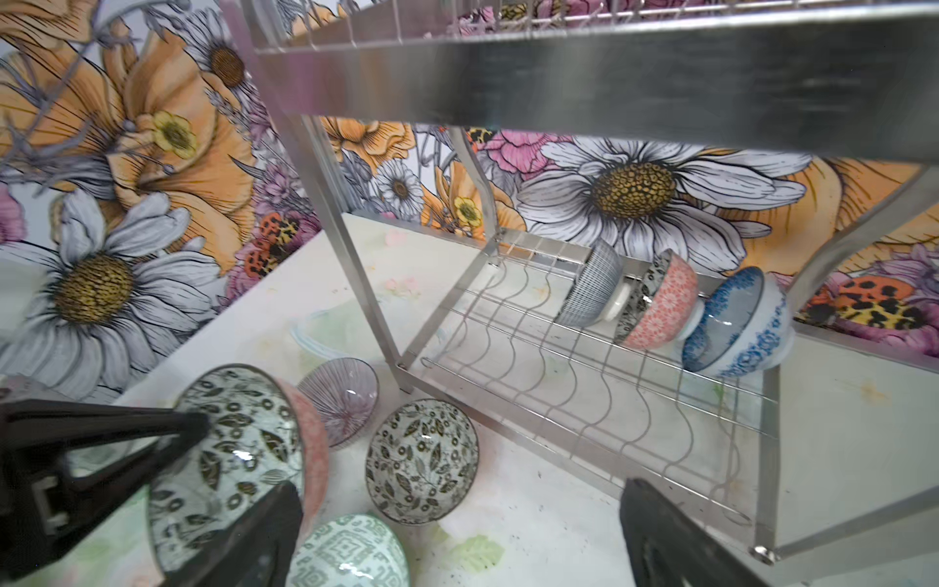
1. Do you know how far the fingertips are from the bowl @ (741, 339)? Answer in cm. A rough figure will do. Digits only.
33
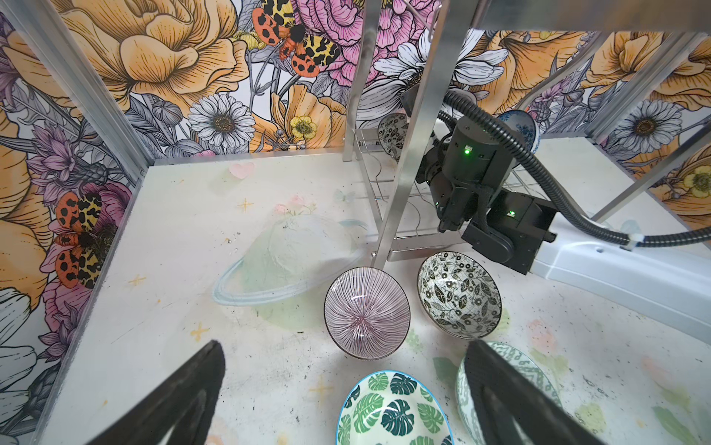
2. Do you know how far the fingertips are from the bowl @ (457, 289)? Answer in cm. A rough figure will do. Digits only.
36
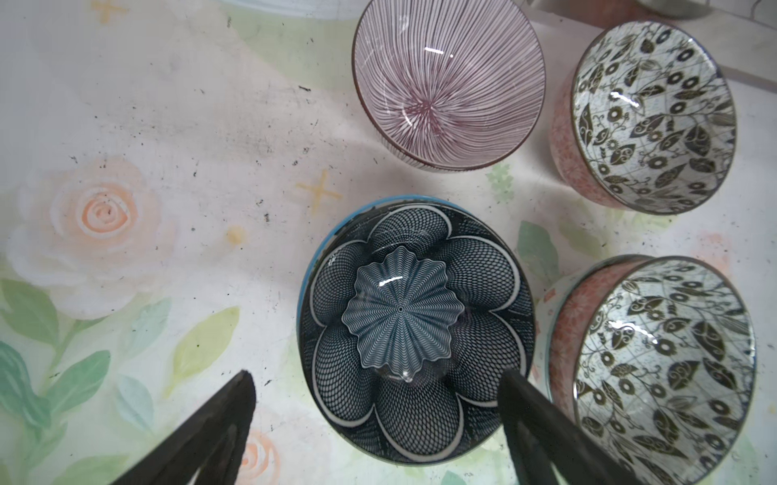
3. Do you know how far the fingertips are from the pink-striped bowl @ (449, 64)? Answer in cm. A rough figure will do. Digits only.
20
